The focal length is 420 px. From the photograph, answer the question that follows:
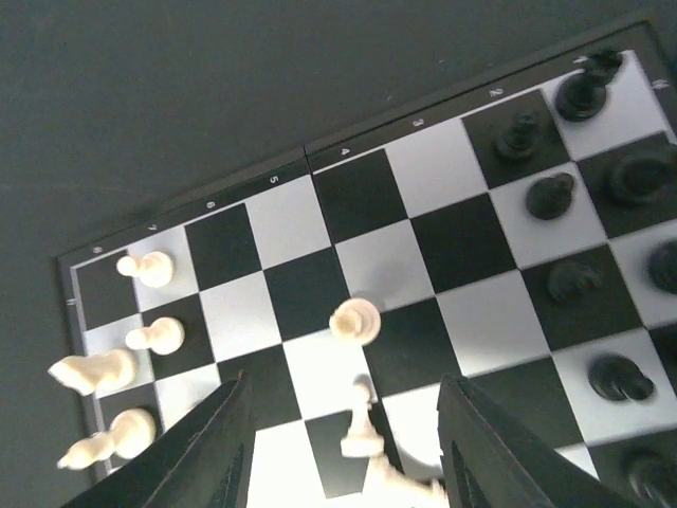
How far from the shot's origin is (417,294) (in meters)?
0.158

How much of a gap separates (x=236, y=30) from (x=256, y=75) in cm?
2.9

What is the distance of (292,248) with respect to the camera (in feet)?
0.568

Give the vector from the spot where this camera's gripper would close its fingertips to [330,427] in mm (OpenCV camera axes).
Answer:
(-4, 33, 65)

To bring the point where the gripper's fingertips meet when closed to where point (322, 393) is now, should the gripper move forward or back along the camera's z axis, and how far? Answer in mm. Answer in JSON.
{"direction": "forward", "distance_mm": 67}

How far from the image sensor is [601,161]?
0.148 metres

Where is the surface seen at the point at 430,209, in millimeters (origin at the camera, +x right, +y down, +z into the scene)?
(37, -18, 161)

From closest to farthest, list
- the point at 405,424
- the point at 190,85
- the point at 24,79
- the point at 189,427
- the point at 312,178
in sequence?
1. the point at 189,427
2. the point at 405,424
3. the point at 312,178
4. the point at 190,85
5. the point at 24,79

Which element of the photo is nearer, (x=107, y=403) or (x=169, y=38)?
(x=107, y=403)

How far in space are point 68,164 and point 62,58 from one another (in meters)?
0.065

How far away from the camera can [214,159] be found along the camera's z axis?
0.205 metres

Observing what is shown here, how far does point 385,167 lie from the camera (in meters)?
0.167

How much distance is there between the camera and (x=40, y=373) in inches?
8.54

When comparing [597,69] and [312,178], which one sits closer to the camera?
[597,69]

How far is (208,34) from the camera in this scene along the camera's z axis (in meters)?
0.214

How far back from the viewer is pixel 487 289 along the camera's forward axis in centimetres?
15.2

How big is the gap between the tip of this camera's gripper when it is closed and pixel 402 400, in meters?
0.067

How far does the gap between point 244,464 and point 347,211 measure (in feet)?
0.348

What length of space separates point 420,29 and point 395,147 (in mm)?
64

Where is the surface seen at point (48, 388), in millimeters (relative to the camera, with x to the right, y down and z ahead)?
(-150, 70, 215)

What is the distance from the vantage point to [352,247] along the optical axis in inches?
6.57

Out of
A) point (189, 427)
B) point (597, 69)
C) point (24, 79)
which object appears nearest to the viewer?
point (189, 427)

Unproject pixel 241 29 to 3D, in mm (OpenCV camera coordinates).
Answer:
(-47, -115, 210)

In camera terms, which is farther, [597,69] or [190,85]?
[190,85]

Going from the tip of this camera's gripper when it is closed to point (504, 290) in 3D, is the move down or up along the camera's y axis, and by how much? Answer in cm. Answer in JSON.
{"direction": "up", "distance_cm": 2.0}

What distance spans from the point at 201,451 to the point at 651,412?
0.146 m

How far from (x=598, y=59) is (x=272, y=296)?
14.1cm
